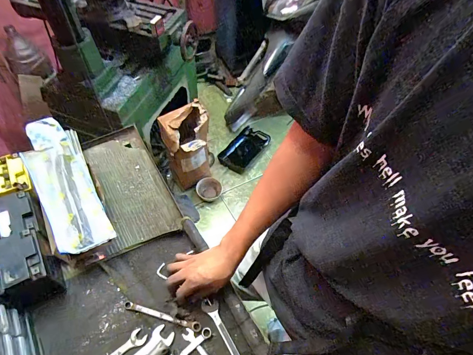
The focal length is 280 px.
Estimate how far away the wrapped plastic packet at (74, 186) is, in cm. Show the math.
Opposite edges: (38, 120), (90, 250)
Physical size across the view ≈ 30.8 cm
Size in pixels = √((90 − 38)² + (250 − 120)²) = 140 px
Distance from the camera = focal length × physical size / size in pixels = 280 × 30.8 / 140 = 61.6 cm
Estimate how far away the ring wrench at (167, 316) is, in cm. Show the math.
Opposite edges: (124, 303), (201, 328)
Physical size across the view ≈ 16.2 cm
Size in pixels = √((201 − 124)² + (328 − 303)²) = 81 px
Distance from the camera = focal length × physical size / size in pixels = 280 × 16.2 / 81 = 56.0 cm
